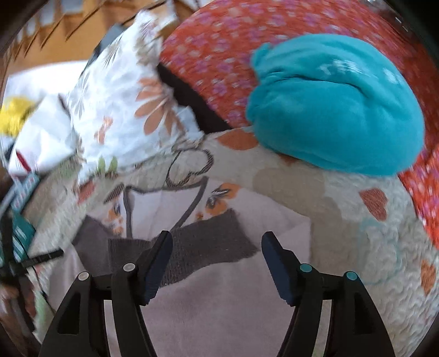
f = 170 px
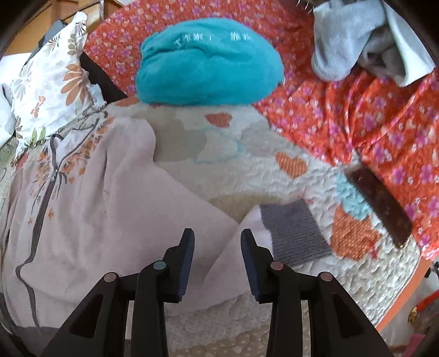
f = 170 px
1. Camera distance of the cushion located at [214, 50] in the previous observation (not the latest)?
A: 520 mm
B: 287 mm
B
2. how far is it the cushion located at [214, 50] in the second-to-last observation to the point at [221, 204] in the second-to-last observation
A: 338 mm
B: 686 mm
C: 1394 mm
A
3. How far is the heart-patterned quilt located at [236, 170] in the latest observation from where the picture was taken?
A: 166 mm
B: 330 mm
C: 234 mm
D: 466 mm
C
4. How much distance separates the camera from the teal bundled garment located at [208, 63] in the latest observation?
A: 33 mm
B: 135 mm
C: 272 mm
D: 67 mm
C
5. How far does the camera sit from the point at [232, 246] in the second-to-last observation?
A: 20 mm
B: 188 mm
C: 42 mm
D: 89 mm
B
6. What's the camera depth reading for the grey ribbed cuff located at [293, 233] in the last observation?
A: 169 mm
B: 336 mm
A
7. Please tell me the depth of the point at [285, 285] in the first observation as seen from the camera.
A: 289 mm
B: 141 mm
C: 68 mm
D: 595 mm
C
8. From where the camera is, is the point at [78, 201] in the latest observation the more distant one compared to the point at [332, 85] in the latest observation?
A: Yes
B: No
B
